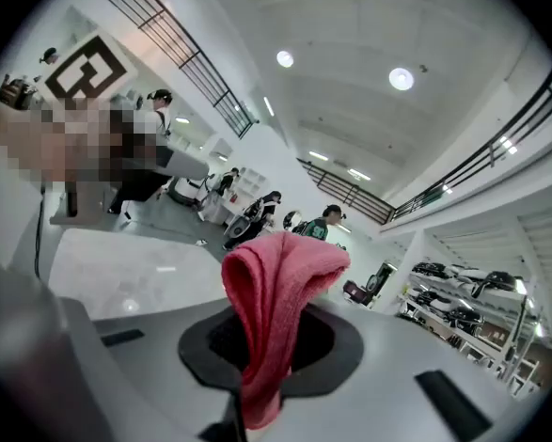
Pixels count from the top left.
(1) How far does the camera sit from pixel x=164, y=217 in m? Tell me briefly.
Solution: The scene depth at pixel x=164, y=217 is 2.27m.
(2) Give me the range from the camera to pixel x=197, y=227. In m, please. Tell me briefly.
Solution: The camera is separated from pixel x=197, y=227 by 2.93m.
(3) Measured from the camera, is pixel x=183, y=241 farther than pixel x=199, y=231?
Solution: No.
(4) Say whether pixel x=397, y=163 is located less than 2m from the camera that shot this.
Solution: No.
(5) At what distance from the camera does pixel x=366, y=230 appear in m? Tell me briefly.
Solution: The distance from the camera to pixel x=366, y=230 is 4.34m.
